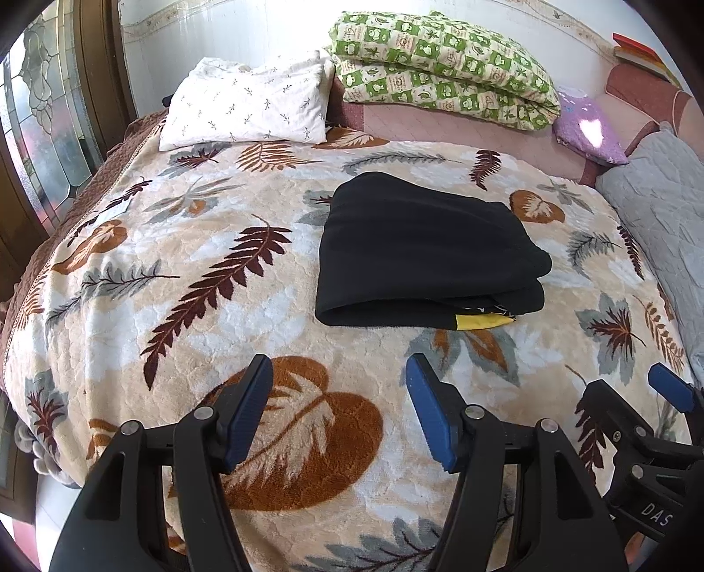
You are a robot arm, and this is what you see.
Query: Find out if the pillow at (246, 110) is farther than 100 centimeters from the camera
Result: no
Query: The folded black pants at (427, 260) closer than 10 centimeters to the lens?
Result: no
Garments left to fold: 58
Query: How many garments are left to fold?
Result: 58 garments
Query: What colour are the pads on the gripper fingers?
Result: Blue
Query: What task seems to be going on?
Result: A piece of clothing seems to be being folded on a bed.
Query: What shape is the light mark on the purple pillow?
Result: A heart
